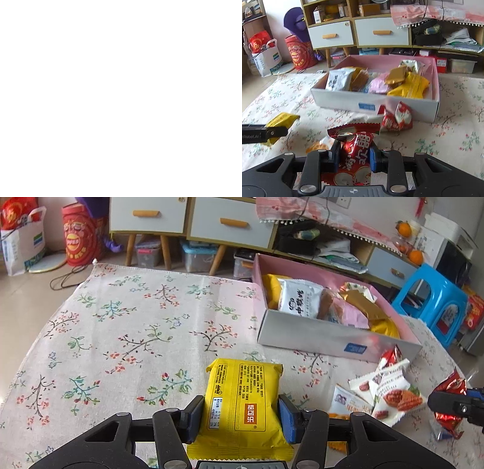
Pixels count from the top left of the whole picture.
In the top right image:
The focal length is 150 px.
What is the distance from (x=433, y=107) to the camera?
0.230 metres

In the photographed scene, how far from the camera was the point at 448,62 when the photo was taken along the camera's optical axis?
984mm

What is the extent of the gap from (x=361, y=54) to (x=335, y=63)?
0.919 feet

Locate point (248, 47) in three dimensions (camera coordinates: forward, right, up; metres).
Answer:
(1.350, -1.314, 0.619)

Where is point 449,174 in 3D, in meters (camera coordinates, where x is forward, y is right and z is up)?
(0.059, 0.043, -0.036)

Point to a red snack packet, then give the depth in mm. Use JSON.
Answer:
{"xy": [357, 155], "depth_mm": 111}

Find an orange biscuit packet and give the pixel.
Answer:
[316, 147]

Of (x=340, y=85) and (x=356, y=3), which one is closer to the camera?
(x=340, y=85)

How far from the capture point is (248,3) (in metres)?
1.356

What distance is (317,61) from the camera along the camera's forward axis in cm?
145.3

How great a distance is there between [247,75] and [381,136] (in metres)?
2.294

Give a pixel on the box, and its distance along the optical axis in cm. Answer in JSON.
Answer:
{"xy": [374, 105], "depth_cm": 27.1}

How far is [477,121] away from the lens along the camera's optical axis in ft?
0.763

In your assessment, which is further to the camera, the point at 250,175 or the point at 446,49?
the point at 446,49

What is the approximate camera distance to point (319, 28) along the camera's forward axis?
1062mm

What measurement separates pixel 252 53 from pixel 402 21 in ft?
5.096

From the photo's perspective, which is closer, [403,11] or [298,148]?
[298,148]

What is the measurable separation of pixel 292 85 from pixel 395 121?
0.354 m

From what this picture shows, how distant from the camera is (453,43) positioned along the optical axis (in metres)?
0.851

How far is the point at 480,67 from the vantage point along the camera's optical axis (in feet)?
3.261
